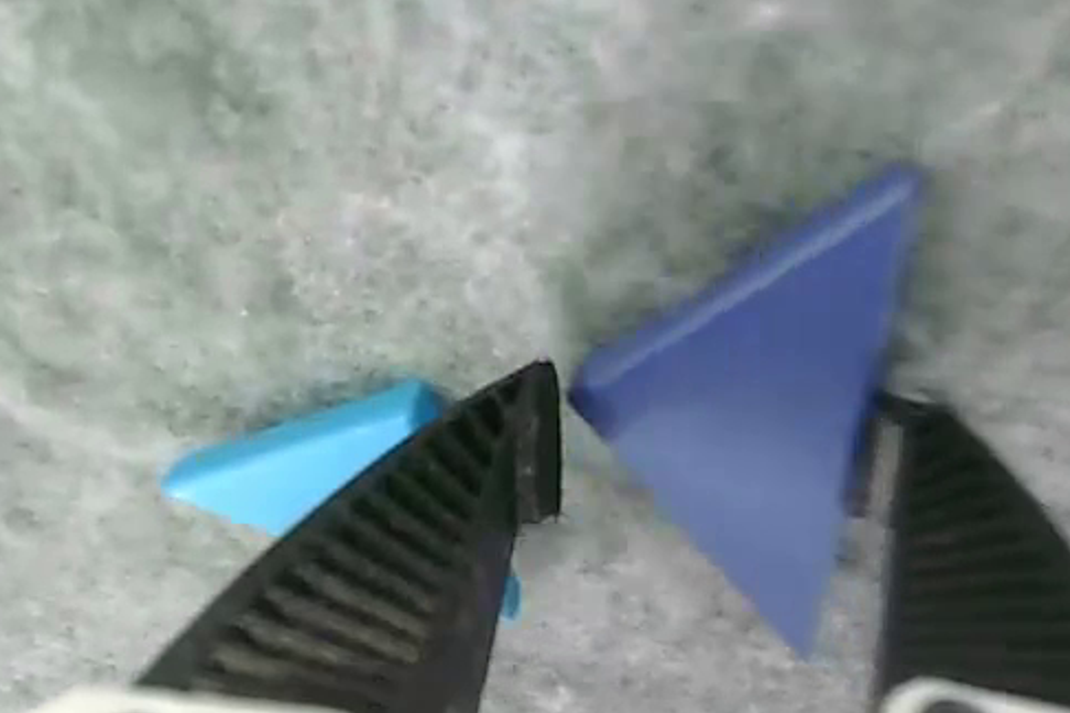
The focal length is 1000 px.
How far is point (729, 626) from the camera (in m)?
0.147
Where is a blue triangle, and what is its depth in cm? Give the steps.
Pixel: (734, 401)
Edges: (599, 348), (864, 412)
Size in pixels = sqrt((864 - 599)^2 + (412 - 348)^2) = 273 px
Actual size: about 3.1 cm
Distance from the camera = focal length * actual size / size in pixels = 1000 * 3.1 / 273 = 11.4 cm
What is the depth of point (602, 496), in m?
0.135
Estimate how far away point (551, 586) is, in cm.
14.5
